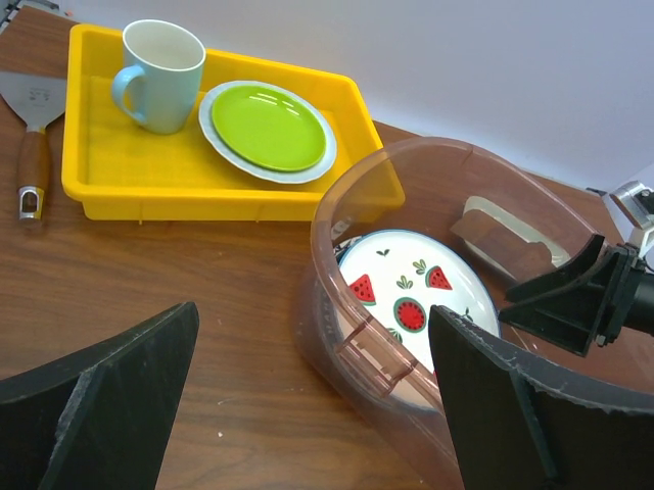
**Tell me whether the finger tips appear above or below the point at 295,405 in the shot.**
The finger tips appear above the point at 295,405 in the shot.

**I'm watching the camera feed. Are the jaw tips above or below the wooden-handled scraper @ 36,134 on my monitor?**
The jaw tips appear below the wooden-handled scraper @ 36,134 in the photo.

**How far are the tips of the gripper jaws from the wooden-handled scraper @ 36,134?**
42.0 centimetres away.

